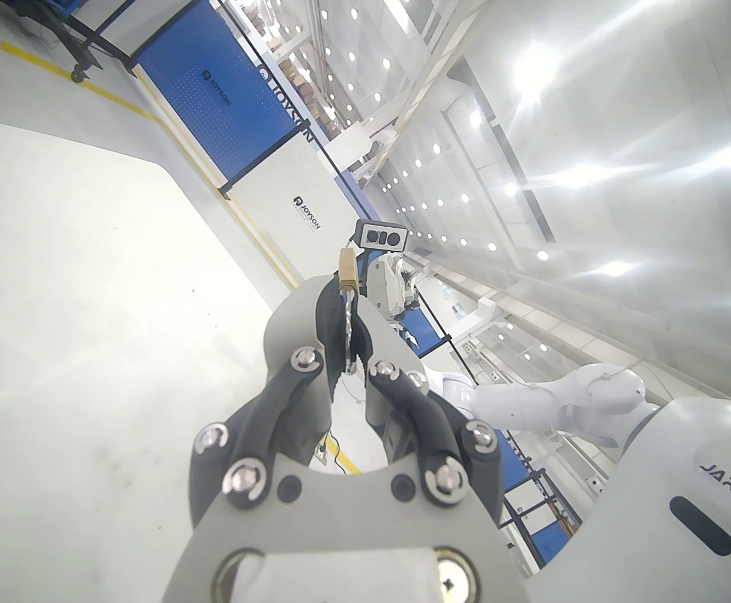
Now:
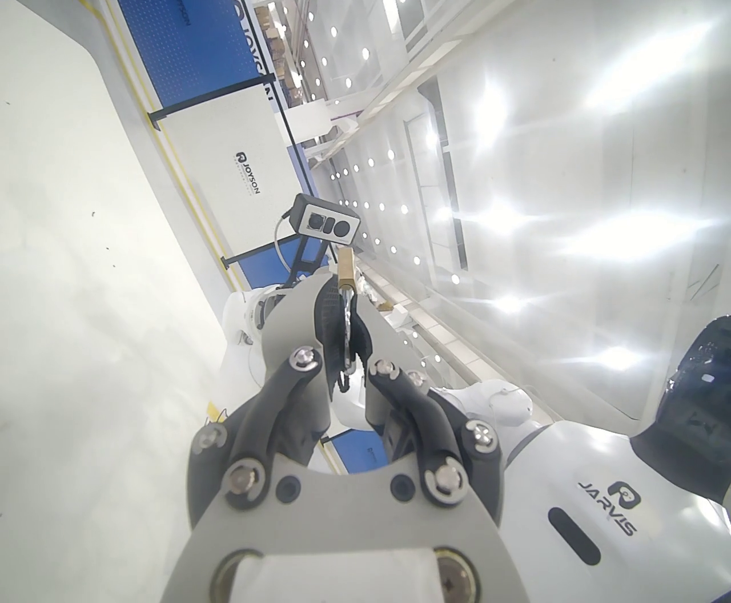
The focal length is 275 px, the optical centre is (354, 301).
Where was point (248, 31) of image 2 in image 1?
[277, 88]
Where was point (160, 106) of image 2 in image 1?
[225, 180]
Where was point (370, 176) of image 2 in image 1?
[420, 176]
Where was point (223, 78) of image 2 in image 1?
[268, 138]
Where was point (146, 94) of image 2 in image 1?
[213, 173]
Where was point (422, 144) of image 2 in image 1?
[466, 127]
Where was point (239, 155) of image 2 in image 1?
[296, 200]
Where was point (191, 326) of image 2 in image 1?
hidden
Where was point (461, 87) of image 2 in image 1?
[492, 56]
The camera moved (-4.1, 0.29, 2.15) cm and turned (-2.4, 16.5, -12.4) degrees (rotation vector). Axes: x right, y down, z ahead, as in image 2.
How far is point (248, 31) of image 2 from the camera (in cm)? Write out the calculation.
Match in image 1: (277, 88)
Lens distortion: too large to triangulate
Depth ~ 220.5 cm
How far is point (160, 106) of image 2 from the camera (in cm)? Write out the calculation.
Match in image 1: (225, 180)
Lens distortion: too large to triangulate
Depth ~ 226.3 cm
